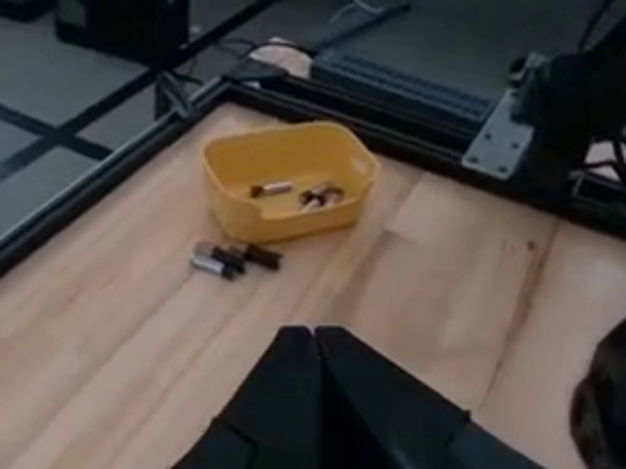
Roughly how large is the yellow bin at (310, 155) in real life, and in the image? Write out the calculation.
Physical size ≈ 16.4 cm
Edge pixels: (209, 197), (377, 163)
Size in pixels = √((377 − 209)² + (197 − 163)²) = 171 px
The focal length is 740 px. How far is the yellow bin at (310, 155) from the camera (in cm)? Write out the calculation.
Depth = focal length × physical size ÷ size in pixels = 740 × 16.4 ÷ 171 = 71.0 cm
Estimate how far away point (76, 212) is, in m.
0.688
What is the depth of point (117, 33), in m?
2.657
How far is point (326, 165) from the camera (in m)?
0.740
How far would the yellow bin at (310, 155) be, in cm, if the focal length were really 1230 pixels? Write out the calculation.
Depth = focal length × physical size ÷ size in pixels = 1230 × 16.4 ÷ 171 = 118.0 cm
